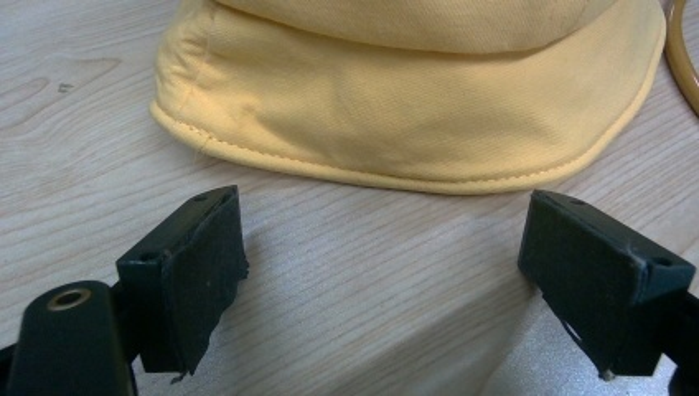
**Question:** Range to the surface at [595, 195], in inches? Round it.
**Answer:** 4 in

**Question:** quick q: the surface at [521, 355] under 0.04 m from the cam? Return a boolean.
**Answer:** false

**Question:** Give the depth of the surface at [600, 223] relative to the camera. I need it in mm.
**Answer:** 71 mm

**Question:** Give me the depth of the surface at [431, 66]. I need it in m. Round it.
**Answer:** 0.09 m

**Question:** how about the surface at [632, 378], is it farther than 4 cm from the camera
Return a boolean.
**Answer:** true

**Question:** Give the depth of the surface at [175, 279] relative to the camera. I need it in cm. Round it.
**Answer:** 6 cm

